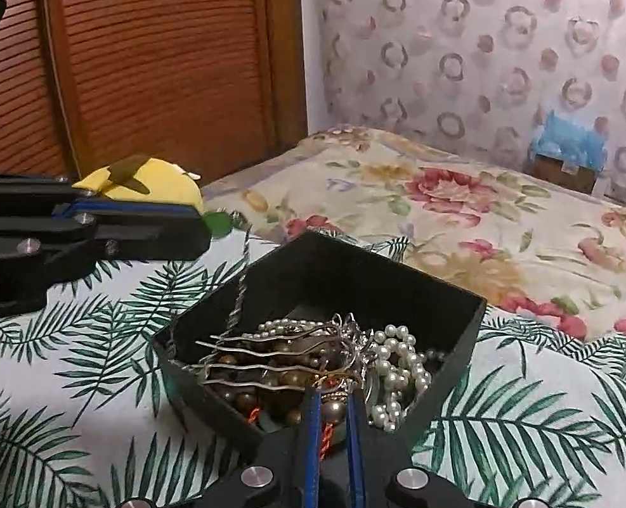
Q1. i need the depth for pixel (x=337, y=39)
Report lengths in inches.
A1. 80.1 inches

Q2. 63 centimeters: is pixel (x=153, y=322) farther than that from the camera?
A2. no

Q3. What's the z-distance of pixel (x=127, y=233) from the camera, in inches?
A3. 4.9 inches

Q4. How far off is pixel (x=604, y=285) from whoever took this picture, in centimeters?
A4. 68.9 centimeters

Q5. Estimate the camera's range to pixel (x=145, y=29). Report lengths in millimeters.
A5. 838 millimeters

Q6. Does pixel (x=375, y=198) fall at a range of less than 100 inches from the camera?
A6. yes

